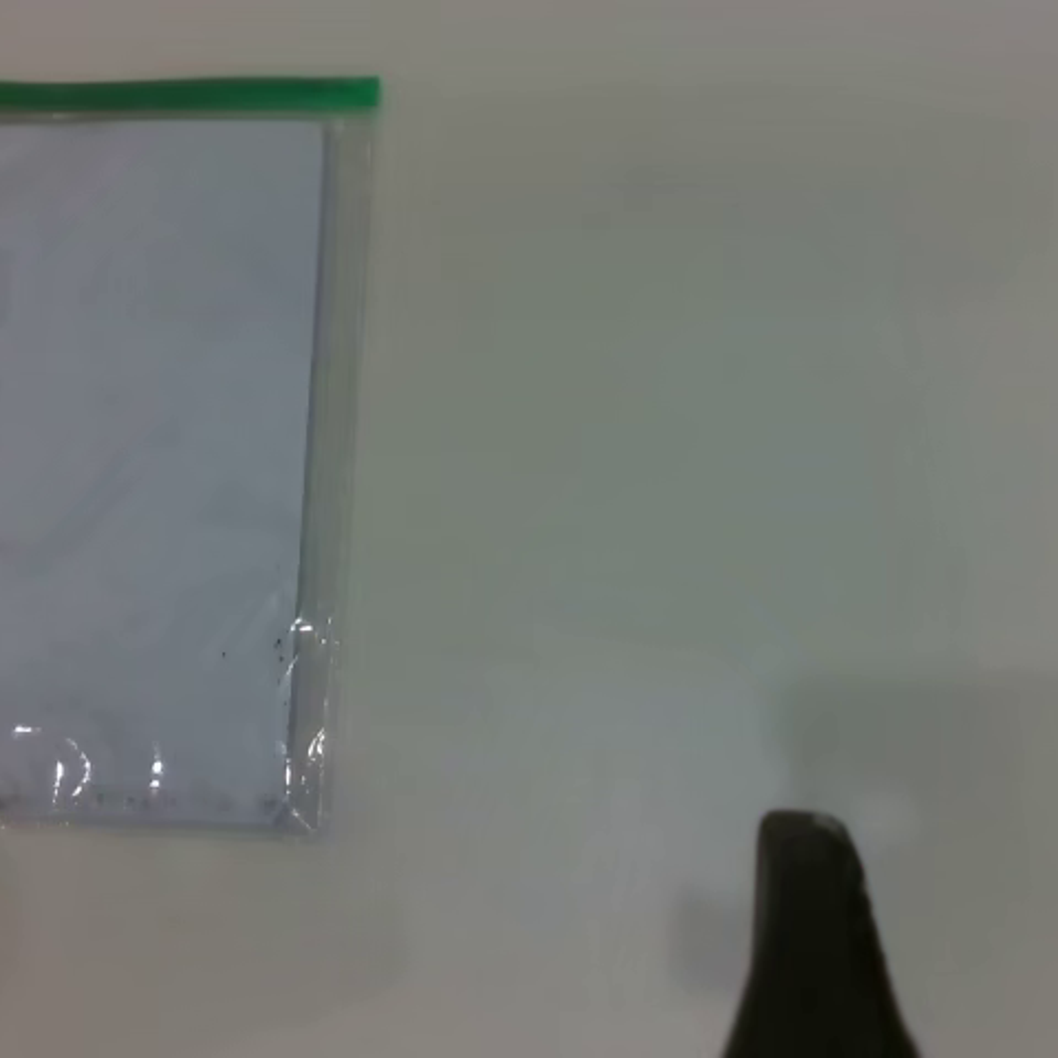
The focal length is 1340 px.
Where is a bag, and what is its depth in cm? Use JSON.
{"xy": [98, 441], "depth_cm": 42.2}
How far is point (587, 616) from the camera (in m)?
0.402
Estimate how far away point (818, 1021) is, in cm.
9.1
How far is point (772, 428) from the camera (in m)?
0.408
